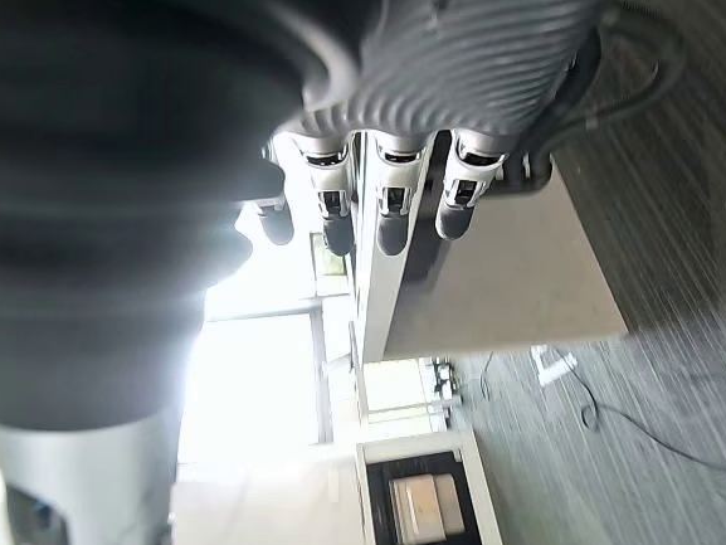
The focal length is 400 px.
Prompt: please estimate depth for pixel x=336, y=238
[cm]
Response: Depth: 17.0 cm.

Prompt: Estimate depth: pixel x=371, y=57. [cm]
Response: Depth: 7.6 cm.

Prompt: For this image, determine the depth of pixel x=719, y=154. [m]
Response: 0.770 m, roughly.

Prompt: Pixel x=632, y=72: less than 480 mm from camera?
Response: no

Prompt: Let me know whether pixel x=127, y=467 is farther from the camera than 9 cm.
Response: no

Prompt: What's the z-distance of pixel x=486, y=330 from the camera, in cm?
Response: 105.1 cm or so.

